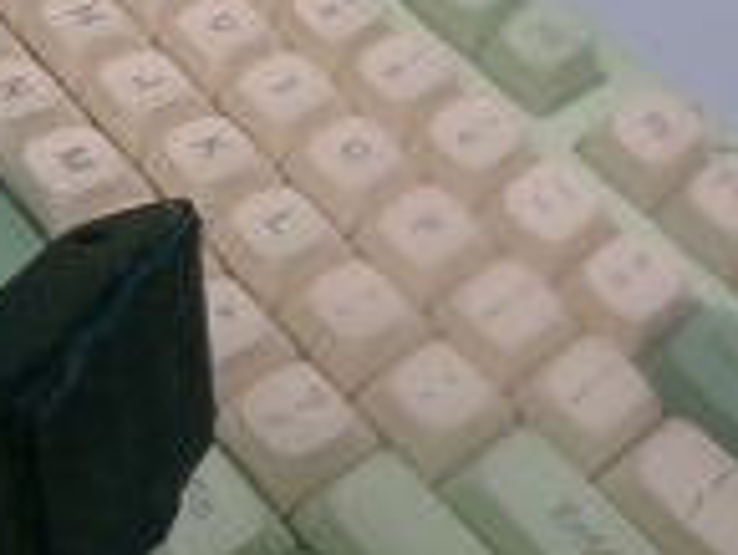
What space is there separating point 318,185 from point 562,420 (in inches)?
2.26

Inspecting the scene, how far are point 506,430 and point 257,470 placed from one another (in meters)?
0.04

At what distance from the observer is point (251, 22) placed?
20.5 cm

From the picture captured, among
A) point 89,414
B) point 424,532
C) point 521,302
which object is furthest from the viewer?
point 521,302

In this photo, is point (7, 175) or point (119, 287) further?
point (7, 175)

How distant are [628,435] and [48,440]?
11.0cm

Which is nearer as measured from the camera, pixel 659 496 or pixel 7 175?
pixel 659 496

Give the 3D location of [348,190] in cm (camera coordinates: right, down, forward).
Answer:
(-0.3, -1.4, 18.4)

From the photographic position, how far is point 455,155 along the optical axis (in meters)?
0.19

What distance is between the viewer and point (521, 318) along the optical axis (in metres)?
0.17

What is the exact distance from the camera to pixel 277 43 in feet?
0.67

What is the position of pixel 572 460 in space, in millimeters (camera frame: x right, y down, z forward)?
(30, 27, 162)

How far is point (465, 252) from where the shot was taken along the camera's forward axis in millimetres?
178

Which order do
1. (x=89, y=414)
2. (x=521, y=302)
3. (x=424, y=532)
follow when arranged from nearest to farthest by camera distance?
(x=89, y=414)
(x=424, y=532)
(x=521, y=302)

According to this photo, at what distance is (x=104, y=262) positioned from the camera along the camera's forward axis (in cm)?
8.7

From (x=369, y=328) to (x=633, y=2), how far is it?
6.04 inches

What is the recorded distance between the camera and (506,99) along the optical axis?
205mm

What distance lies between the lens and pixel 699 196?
18.5 centimetres

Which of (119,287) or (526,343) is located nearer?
(119,287)

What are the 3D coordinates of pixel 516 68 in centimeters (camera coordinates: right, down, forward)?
(2.8, -3.9, 20.4)

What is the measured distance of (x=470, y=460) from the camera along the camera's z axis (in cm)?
15.8

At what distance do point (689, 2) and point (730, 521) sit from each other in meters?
0.17

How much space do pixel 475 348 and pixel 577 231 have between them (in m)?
0.03
